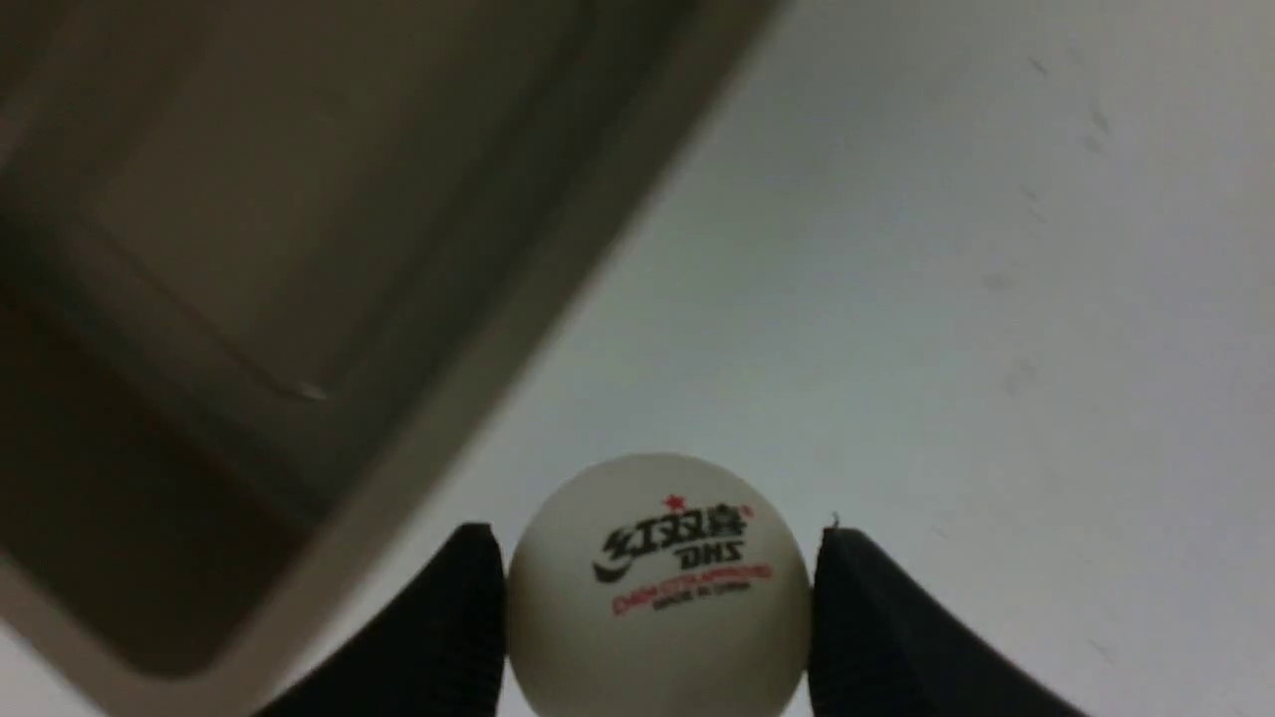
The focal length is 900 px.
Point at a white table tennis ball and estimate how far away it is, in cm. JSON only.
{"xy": [657, 616], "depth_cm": 9.4}
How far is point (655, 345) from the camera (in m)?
0.282
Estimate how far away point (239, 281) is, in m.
0.288
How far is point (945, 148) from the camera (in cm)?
27.9
